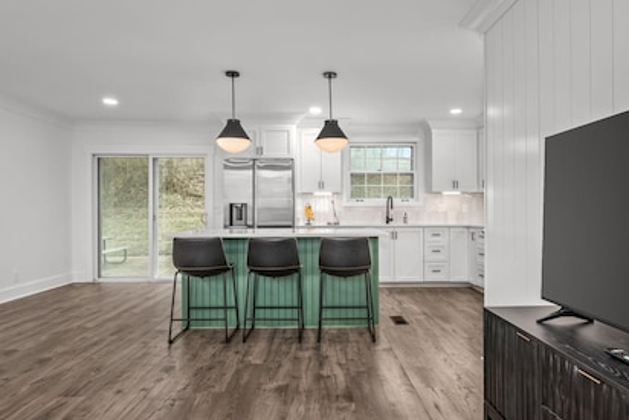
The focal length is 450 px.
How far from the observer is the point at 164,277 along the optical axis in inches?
292

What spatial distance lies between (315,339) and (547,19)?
307cm

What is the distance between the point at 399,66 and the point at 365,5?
1.44m

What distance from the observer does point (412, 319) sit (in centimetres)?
487

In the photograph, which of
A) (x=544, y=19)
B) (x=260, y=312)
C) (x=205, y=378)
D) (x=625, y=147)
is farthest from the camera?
(x=260, y=312)

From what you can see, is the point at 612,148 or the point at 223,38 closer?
the point at 612,148

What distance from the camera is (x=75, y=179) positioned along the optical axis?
741 cm

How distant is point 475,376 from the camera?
3.14 meters

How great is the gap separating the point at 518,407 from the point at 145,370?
2.58 meters

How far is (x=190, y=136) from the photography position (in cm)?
743

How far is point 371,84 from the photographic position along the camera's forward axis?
5.16m

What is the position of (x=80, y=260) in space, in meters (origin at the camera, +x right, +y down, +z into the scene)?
(-3.77, 0.81, 7.39)

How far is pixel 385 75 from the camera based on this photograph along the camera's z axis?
15.8 ft

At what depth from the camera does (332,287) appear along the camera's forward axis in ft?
14.8

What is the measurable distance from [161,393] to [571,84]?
117 inches

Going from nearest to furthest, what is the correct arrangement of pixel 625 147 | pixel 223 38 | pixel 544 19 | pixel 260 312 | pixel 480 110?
pixel 625 147 < pixel 544 19 < pixel 223 38 < pixel 260 312 < pixel 480 110

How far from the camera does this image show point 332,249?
4086 mm

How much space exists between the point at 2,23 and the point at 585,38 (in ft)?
13.2

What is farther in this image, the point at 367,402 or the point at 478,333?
the point at 478,333

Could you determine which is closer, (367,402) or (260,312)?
(367,402)

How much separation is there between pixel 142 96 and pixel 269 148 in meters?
1.94

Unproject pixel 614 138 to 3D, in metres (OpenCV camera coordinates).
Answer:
(1.11, -0.26, 1.63)

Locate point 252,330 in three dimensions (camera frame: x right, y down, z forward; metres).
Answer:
(-0.60, 1.18, 4.44)
